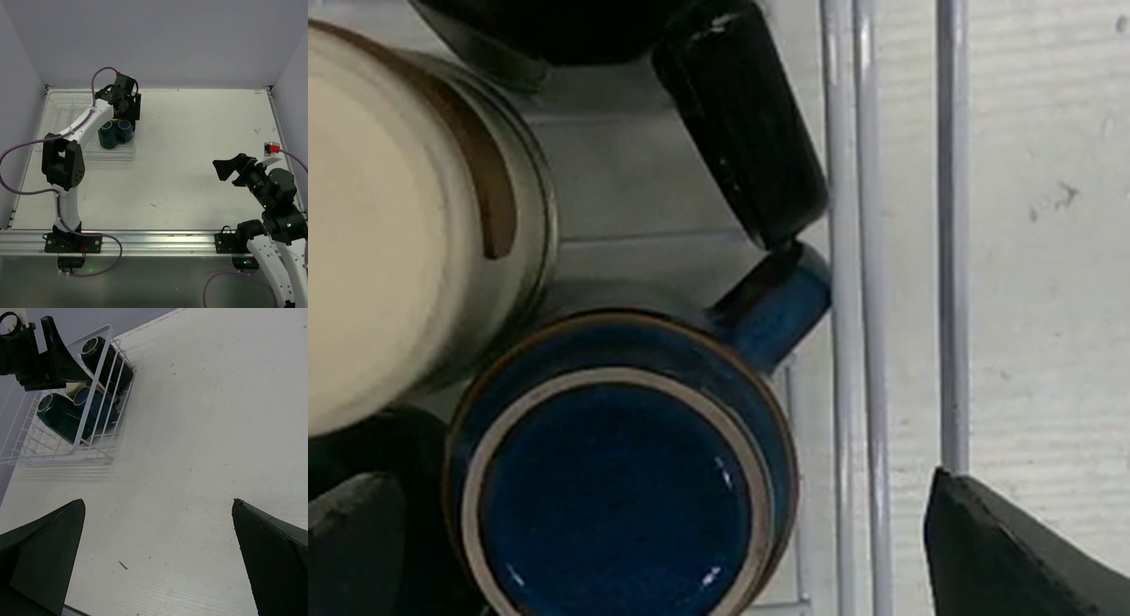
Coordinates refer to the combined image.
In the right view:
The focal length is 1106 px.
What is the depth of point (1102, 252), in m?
0.266
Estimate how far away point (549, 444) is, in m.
0.179
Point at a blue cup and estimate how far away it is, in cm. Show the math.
Position in the image: (619, 518)
Edges: (457, 534), (789, 433)
Apparent size = √((789 - 457)² + (534 - 433)²) = 347 px
Physical size ≈ 5.8 cm
Depth = focal length × physical size / apparent size = 1106 × 5.8 / 347 = 18.5 cm
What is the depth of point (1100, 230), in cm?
26.5
